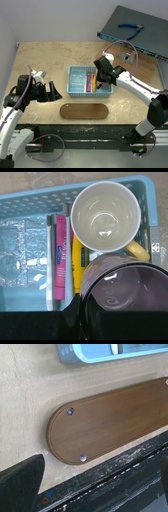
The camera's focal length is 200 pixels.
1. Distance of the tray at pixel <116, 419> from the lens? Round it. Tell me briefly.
About 13 inches from the camera.
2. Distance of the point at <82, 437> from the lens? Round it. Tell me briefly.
About 12 inches from the camera.
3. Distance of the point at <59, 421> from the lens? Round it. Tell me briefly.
About 11 inches from the camera.
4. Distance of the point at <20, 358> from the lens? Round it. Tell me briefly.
About 11 inches from the camera.
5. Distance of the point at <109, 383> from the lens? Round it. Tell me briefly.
About 14 inches from the camera.
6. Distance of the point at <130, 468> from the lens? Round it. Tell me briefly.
About 16 inches from the camera.
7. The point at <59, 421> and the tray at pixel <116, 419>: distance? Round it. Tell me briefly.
roughly 4 inches
